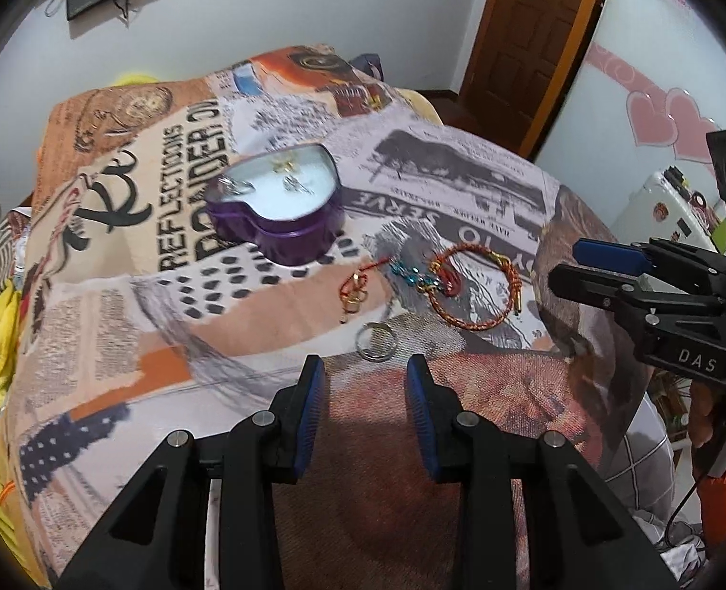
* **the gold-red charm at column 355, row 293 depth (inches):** 6.6
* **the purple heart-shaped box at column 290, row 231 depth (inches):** 6.3
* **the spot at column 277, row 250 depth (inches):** 6.7
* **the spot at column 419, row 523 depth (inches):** 3.7
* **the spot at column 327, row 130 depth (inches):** 10.9
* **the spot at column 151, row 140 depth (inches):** 9.1
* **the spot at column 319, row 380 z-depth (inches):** 4.3
